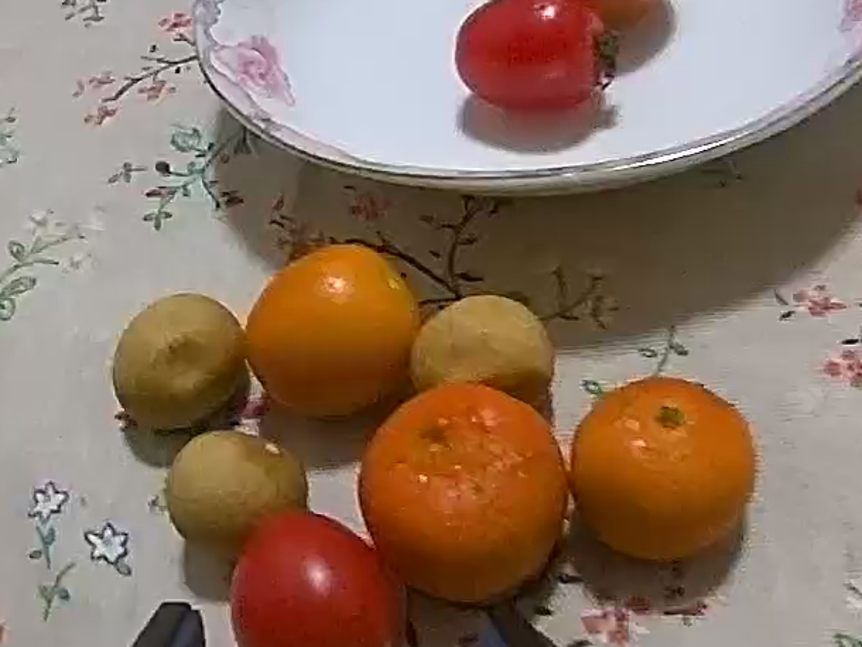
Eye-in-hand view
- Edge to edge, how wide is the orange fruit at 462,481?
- ~0.035m
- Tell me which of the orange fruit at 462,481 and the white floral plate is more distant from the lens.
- The white floral plate
